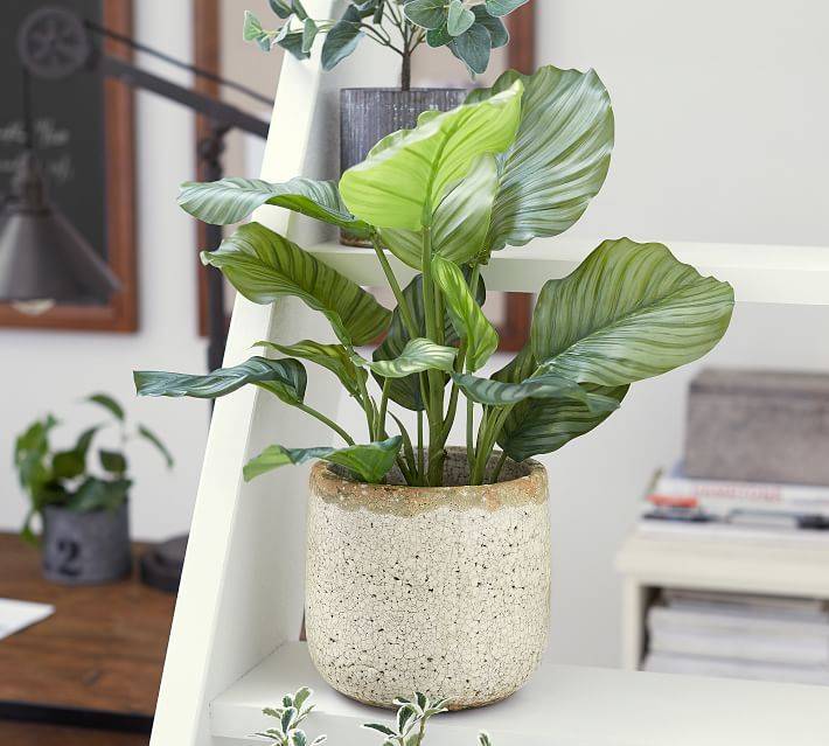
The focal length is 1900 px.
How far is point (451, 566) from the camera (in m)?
1.25
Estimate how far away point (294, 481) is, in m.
1.43
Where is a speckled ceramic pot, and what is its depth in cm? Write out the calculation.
Position in the image: (427, 585)
Edge pixels: (306, 606), (549, 562)
Apparent span = sqrt((549 - 306)^2 + (606 - 562)^2) = 247 px
True span: about 16.5 cm
Distance = focal length * true span / apparent span = 1900 * 16.5 / 247 = 126.9 cm
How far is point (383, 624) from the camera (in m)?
1.26
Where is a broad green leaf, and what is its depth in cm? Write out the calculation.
Position in the image: (627, 315)
Edge pixels: (531, 334), (732, 297)
Apparent span = sqrt((732 - 531)^2 + (334 - 297)^2) = 204 px
True span: about 13.3 cm
Distance = focal length * true span / apparent span = 1900 * 13.3 / 204 = 123.9 cm
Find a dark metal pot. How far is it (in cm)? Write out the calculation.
Position in the image: (384, 118)
Edge pixels: (340, 151), (457, 88)
Apparent span = sqrt((457 - 340)^2 + (151 - 88)^2) = 133 px
True span: about 9.9 cm
Distance = focal length * true span / apparent span = 1900 * 9.9 / 133 = 141.4 cm
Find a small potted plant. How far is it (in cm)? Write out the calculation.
Position in the image: (402, 487)
Edge pixels: (388, 702), (509, 71)
Apparent span = sqrt((509 - 388)^2 + (702 - 71)^2) = 642 px
True span: about 42.7 cm
Distance = focal length * true span / apparent span = 1900 * 42.7 / 642 = 126.4 cm
